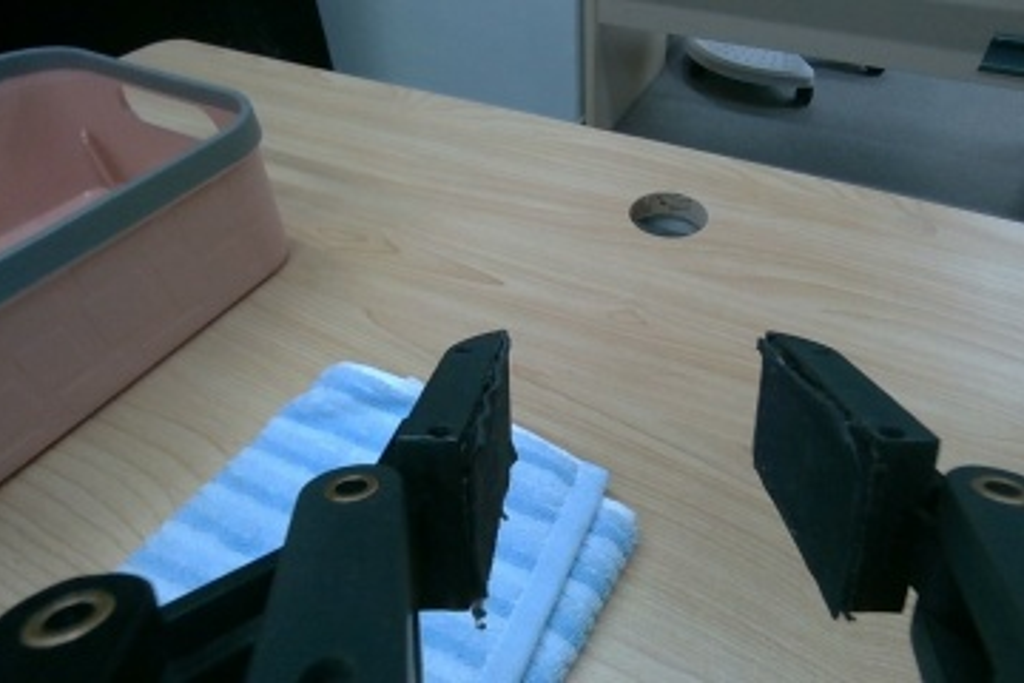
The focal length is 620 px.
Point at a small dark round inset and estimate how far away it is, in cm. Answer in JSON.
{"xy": [669, 214], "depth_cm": 39.2}
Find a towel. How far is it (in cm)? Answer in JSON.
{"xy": [567, 530], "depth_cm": 22.5}
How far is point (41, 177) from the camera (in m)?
0.38
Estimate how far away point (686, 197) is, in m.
0.41
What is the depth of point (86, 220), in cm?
24.5
